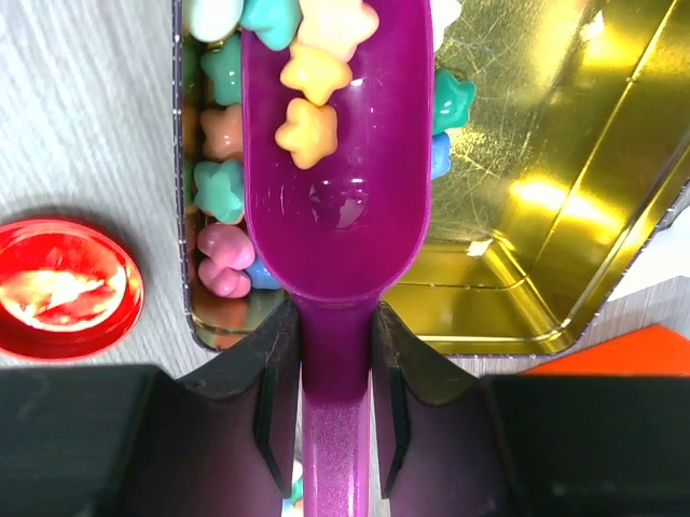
depth at the purple scoop near x=334, y=215	141 mm.
closest between the tin near x=539, y=215 and the spot at pixel x=385, y=173	The spot at pixel x=385, y=173.
nearer item, the spot at pixel x=520, y=243 vs the spot at pixel x=195, y=290	The spot at pixel x=195, y=290.
the spot at pixel x=214, y=283 distance to camera	178 mm.
